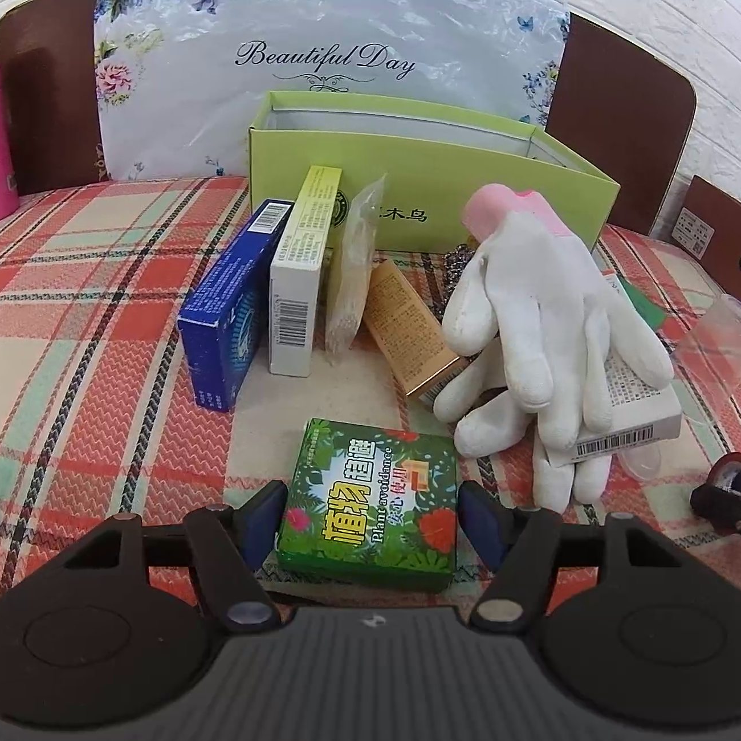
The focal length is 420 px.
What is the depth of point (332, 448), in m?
0.15
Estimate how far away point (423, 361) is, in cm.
19.1
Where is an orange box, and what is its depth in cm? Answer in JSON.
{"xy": [408, 325], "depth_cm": 20.4}
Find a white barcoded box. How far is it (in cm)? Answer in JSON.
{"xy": [642, 416], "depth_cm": 15.5}
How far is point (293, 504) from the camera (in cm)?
13.5
